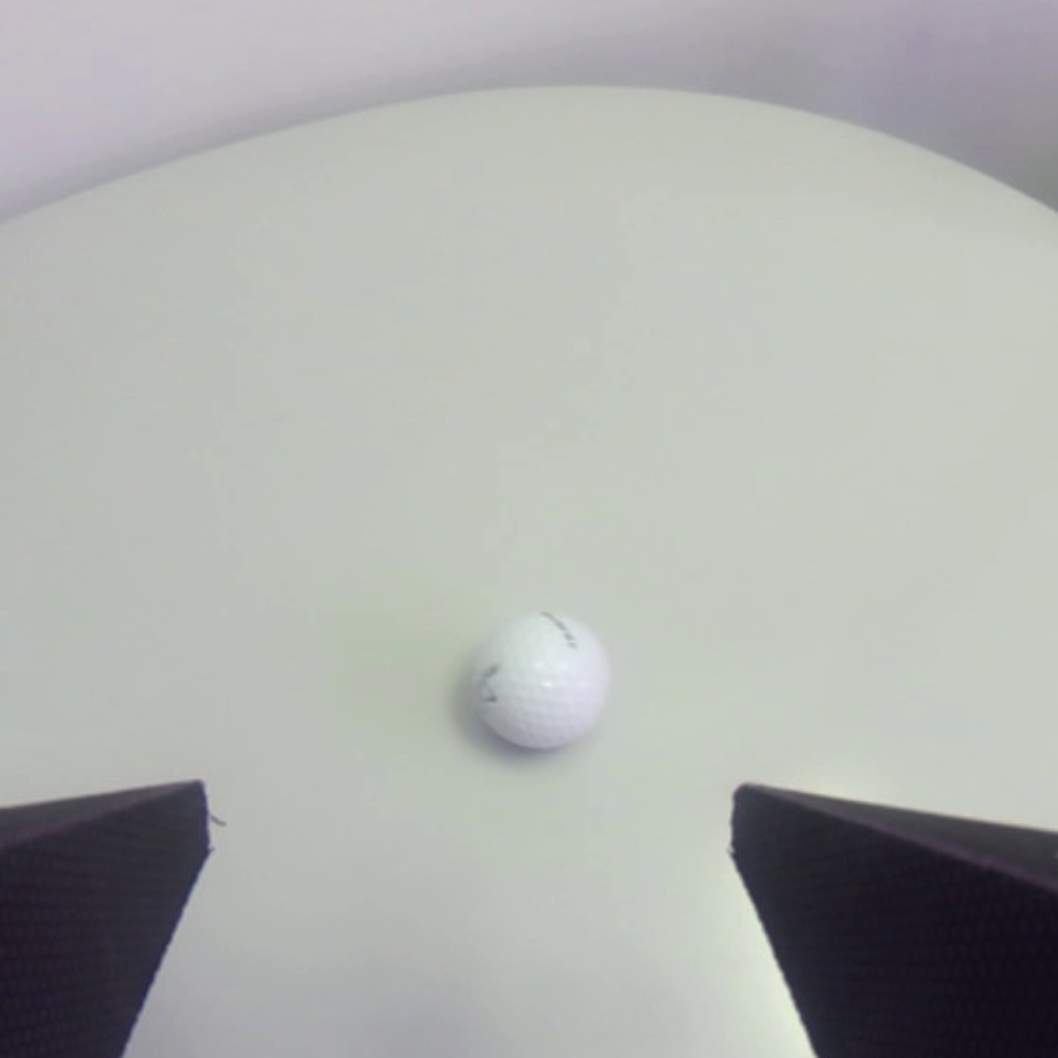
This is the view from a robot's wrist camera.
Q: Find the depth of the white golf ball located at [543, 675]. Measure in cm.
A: 25.4
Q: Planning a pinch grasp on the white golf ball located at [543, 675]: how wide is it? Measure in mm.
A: 42
